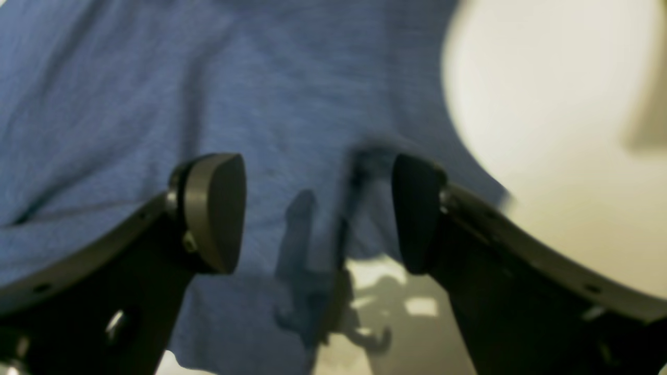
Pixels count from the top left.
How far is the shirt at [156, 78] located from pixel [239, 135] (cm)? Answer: 8
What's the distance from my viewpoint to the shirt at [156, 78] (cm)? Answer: 21
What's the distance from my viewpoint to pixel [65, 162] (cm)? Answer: 22
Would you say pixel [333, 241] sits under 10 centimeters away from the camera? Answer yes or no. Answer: No
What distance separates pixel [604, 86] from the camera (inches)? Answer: 6
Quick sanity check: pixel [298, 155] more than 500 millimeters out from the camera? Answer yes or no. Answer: No
